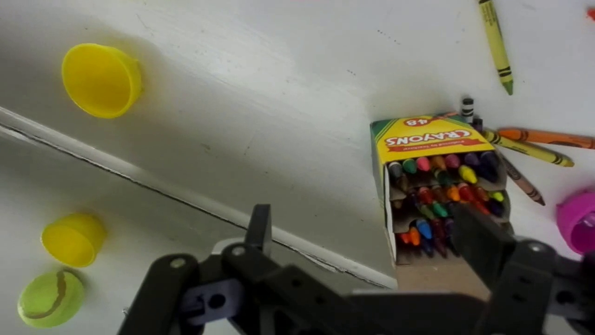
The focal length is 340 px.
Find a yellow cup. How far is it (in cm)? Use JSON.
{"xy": [100, 70], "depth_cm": 28.8}
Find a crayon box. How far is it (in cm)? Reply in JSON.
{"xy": [428, 136], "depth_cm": 24.3}
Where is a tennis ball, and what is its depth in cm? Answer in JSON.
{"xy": [50, 300], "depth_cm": 38.9}
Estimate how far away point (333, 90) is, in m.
0.292
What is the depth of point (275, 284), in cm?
9.0
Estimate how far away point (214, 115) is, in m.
0.314
